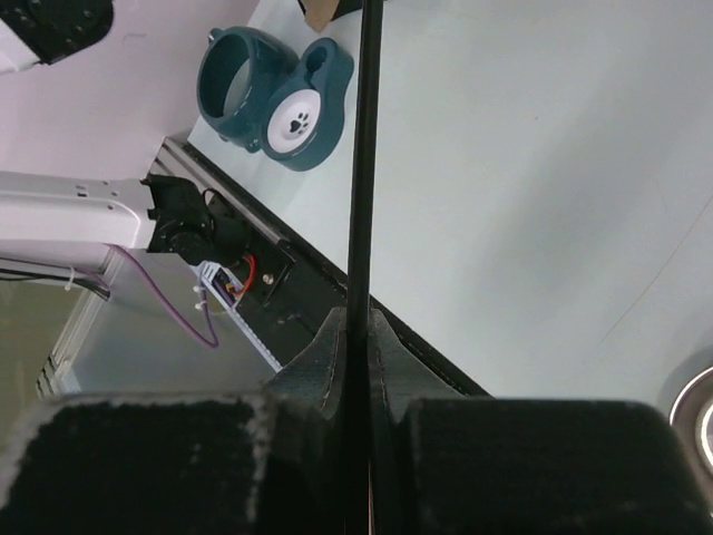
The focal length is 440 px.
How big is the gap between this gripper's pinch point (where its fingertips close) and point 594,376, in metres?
0.28

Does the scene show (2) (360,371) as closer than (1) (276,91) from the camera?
Yes

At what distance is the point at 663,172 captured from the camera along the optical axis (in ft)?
1.12

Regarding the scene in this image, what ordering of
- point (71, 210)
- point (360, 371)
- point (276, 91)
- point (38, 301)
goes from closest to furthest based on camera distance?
point (360, 371), point (71, 210), point (276, 91), point (38, 301)

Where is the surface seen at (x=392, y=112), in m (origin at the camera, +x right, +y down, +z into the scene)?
(0.036, -0.183, 0.502)

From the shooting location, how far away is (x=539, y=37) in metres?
0.42

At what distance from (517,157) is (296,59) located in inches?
14.10

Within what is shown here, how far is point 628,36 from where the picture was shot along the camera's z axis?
1.223ft

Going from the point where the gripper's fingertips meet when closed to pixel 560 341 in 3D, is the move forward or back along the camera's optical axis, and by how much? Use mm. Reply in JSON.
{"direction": "forward", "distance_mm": 213}

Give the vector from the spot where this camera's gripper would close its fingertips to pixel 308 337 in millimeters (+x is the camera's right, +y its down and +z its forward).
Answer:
(-61, 60, 355)

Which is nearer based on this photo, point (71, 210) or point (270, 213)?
point (71, 210)

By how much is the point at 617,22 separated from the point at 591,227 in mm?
187

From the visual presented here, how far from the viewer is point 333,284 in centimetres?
50.4

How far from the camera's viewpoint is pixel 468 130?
443 millimetres

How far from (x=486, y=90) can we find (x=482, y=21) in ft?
0.27

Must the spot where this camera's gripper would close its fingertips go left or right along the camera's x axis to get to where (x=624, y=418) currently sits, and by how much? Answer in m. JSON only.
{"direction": "right", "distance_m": 0.022}

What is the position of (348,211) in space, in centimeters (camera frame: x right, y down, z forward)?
(-1.6, -6.9, 51.3)

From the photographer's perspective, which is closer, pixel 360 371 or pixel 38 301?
pixel 360 371

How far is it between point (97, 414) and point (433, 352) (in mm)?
405

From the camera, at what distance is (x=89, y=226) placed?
1.405 ft

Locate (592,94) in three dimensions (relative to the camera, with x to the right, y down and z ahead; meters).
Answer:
(0.204, -0.156, 0.382)

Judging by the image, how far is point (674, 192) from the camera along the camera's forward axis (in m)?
0.34

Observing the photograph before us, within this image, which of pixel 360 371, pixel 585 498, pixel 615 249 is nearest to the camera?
pixel 585 498

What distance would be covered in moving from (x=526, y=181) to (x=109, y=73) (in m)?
0.63

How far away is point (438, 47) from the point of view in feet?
1.58

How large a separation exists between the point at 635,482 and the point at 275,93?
1.998ft

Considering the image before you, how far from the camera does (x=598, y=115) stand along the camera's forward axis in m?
0.38
